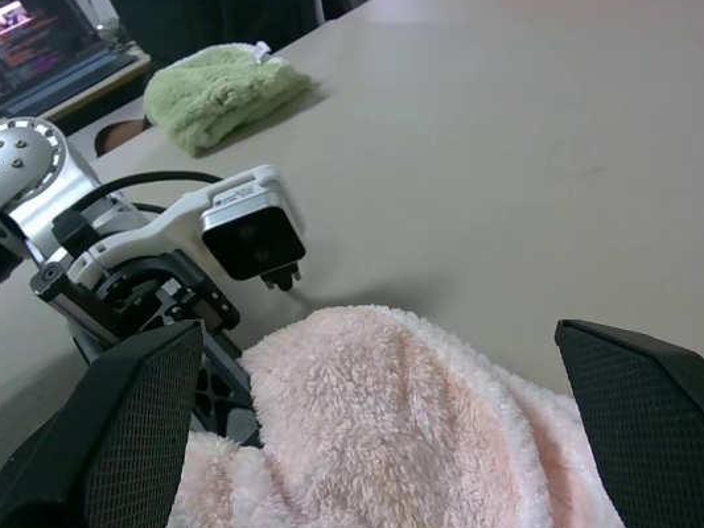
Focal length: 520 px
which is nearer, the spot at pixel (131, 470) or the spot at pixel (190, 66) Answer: the spot at pixel (131, 470)
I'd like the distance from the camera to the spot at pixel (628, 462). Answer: 8.1 cm
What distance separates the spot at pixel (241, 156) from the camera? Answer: 47.4 cm
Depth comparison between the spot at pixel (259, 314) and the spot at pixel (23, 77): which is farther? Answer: the spot at pixel (23, 77)
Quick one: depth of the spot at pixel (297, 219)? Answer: 23.0 cm
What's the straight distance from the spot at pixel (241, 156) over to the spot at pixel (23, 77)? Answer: 109.1 cm
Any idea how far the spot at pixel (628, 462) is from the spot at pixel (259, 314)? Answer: 23.3 cm
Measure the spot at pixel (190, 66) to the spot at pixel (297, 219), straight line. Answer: 38.2 cm
